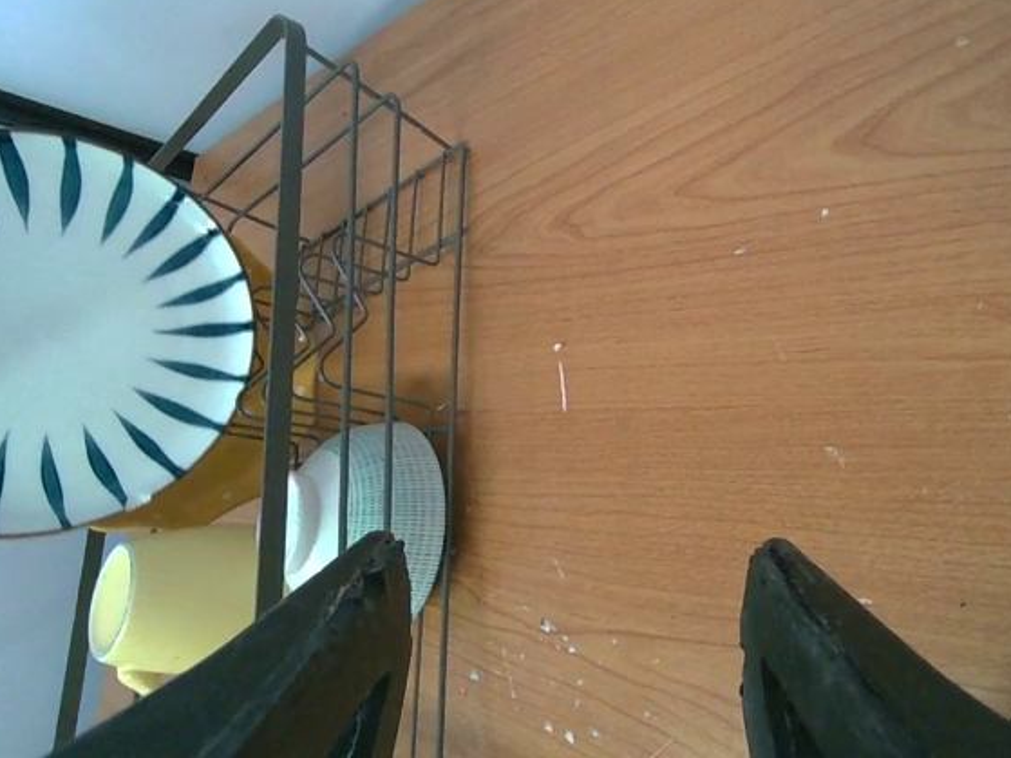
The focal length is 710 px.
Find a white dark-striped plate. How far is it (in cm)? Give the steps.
Position in the image: (122, 301)
Edge pixels: (122, 156), (122, 509)
Size in the image = 509 - 156 = 353 px
Actual size ~ 17.5 cm
Depth = focal length * actual size / size in the image = 710 * 17.5 / 353 = 35.2 cm
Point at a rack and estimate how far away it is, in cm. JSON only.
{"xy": [310, 331], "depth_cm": 51.7}
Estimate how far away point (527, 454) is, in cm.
33.7
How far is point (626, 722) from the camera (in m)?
0.27
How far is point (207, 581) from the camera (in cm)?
35.6
